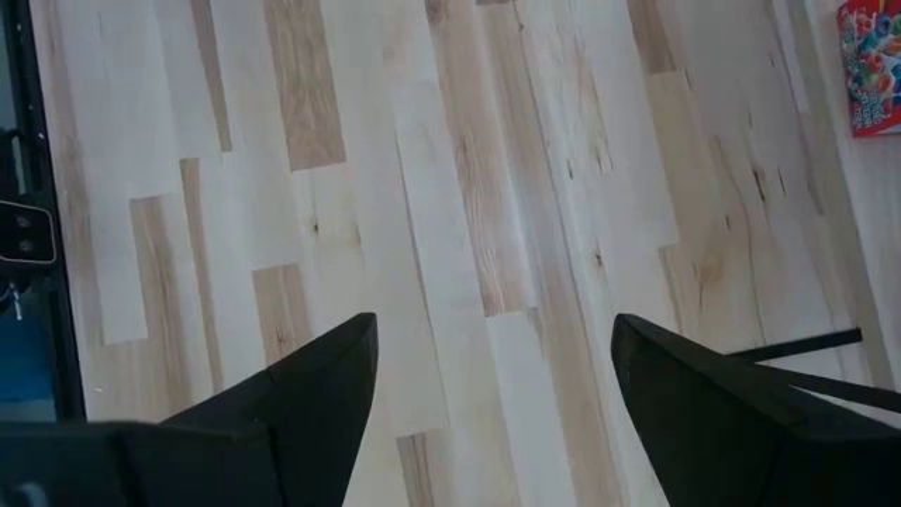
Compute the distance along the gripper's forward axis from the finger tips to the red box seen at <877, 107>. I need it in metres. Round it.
Roughly 0.15 metres
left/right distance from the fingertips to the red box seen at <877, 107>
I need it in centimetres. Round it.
Right: 20 centimetres
